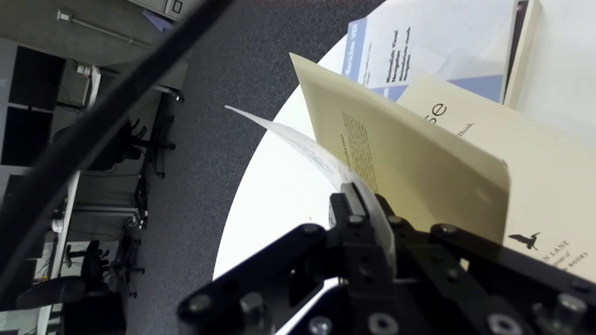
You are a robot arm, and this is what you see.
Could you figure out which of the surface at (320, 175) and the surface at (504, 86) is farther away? the surface at (320, 175)
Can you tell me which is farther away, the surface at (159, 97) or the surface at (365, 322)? the surface at (159, 97)
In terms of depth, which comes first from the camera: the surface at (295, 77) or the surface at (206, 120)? the surface at (295, 77)
